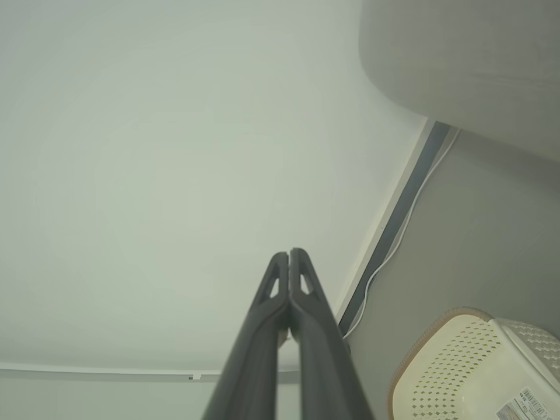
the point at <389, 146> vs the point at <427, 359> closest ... the point at <427, 359>
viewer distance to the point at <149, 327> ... 80 cm
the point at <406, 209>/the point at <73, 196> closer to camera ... the point at <73, 196>
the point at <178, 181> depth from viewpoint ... 62 cm
